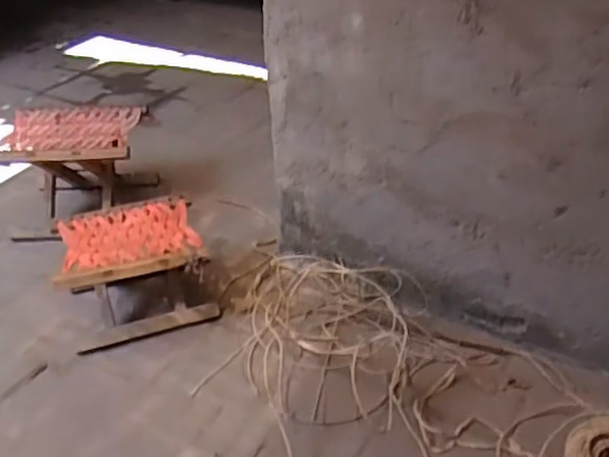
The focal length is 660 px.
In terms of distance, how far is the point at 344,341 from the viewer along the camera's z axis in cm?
129.5

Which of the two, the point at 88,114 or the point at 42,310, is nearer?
the point at 42,310

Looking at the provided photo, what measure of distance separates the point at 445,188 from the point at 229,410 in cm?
55.3

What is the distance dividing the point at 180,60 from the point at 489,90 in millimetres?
1850

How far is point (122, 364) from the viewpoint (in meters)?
1.257

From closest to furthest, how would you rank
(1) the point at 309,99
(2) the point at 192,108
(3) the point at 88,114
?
(1) the point at 309,99 → (3) the point at 88,114 → (2) the point at 192,108

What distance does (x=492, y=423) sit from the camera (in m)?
1.165

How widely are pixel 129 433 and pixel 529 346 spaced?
76.3 cm

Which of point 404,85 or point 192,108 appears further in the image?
point 192,108

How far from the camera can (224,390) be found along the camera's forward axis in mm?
1197

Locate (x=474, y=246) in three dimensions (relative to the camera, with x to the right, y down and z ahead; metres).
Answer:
(0.322, 0.034, 1.227)

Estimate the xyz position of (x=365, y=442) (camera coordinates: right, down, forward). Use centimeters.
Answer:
(10.3, 35.9, 109.9)

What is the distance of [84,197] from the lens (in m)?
1.737

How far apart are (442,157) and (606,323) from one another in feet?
1.407

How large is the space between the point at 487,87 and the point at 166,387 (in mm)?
770

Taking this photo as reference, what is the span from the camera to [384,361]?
3.904 ft

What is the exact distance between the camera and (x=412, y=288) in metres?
1.331

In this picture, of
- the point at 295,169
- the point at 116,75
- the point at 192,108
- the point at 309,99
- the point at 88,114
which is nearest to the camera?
the point at 309,99

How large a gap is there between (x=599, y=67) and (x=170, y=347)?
2.963 ft

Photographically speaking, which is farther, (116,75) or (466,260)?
(116,75)

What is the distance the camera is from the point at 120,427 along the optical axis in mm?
1146

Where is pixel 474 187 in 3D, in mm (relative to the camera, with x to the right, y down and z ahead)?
(300, -73, 1143)

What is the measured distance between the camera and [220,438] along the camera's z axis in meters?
1.122
